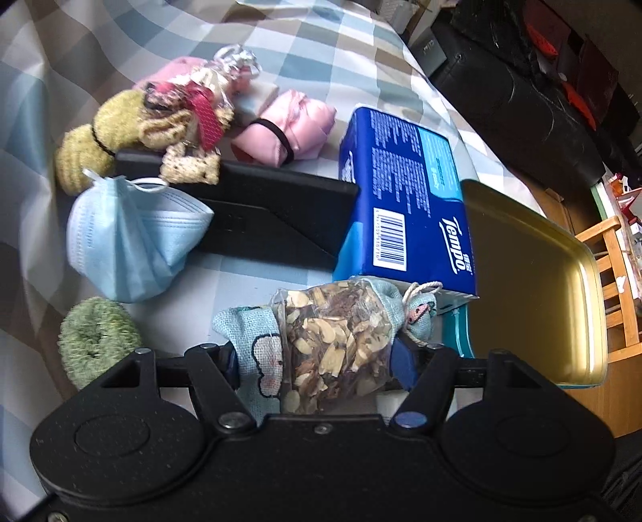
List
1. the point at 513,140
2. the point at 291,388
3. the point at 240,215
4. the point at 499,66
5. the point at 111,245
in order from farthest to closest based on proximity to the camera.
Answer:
the point at 513,140, the point at 499,66, the point at 240,215, the point at 111,245, the point at 291,388

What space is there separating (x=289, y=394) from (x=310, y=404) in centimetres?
1.1

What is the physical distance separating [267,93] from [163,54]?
0.590 feet

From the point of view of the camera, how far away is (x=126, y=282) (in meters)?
0.147

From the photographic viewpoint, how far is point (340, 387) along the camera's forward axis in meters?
0.118

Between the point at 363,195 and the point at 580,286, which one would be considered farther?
the point at 580,286

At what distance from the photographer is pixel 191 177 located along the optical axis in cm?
14.9

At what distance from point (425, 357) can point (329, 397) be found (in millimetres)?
46

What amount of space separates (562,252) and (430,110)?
0.905 feet

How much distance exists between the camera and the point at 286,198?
18.3 cm

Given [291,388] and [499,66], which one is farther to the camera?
[499,66]

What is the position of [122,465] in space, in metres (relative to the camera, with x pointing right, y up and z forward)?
(-0.040, -0.041, 0.039)

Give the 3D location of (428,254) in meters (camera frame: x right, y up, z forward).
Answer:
(0.066, 0.004, 0.182)

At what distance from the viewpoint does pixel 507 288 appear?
27.6cm

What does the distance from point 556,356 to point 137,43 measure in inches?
25.15

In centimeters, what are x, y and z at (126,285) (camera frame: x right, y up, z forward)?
(-11.6, -1.4, 14.8)

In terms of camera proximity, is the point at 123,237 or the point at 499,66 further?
the point at 499,66

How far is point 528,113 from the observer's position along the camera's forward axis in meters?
0.797

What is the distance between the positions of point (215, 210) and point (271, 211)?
3.5cm

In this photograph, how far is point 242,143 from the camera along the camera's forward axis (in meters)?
0.209

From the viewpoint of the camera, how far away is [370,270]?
16.7cm

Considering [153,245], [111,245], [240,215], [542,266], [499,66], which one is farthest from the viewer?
[499,66]

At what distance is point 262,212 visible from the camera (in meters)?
0.184
